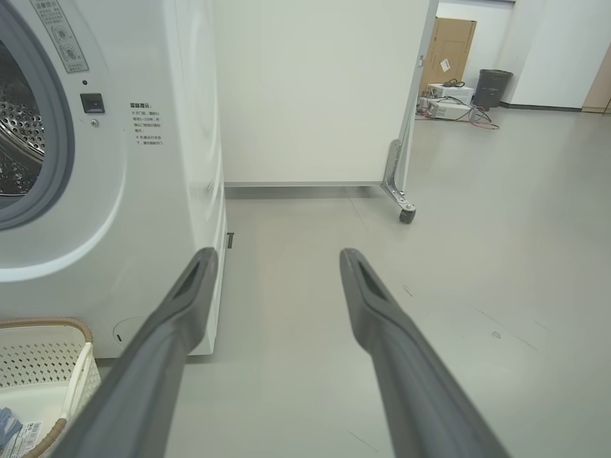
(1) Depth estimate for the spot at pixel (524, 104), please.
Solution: 2734 millimeters
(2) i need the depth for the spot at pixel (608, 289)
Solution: 840 millimeters
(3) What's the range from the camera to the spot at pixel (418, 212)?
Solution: 1100 millimeters
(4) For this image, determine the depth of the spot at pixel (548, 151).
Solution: 1820 millimeters
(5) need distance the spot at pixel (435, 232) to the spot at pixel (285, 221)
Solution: 455 millimeters
